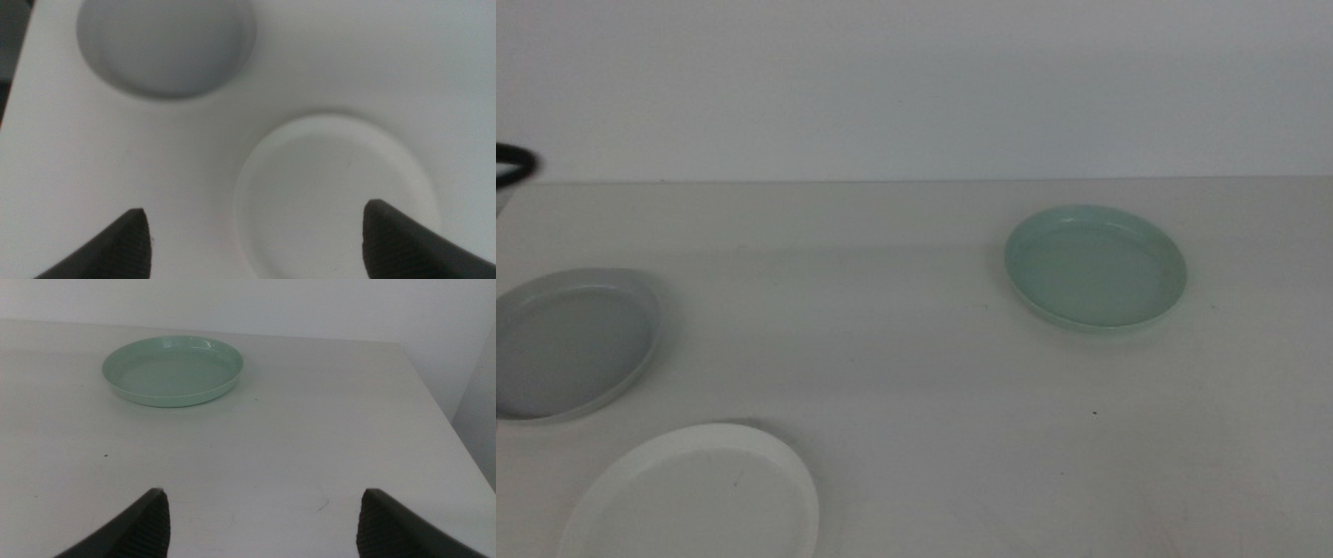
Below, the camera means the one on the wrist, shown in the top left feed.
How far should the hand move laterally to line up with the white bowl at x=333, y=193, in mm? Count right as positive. 81
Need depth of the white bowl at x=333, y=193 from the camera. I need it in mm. 346
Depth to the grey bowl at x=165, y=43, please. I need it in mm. 389
